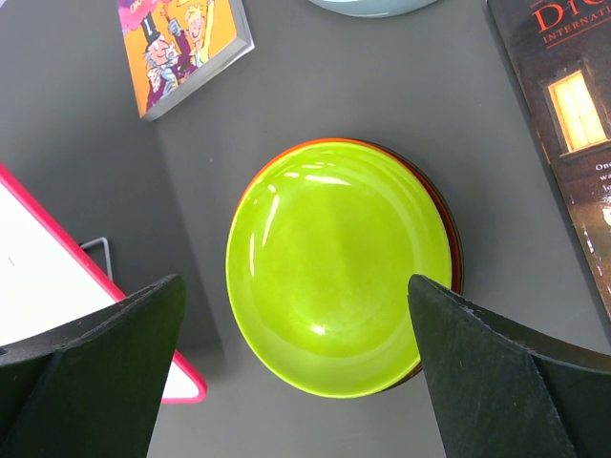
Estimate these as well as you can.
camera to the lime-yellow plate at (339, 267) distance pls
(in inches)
9.2
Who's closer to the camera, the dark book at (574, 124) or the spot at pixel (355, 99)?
dark book at (574, 124)
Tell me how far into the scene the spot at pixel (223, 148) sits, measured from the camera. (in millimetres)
304
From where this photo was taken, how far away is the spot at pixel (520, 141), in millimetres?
197
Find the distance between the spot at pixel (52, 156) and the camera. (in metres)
0.441
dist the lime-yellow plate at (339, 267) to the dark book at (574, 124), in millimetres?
142
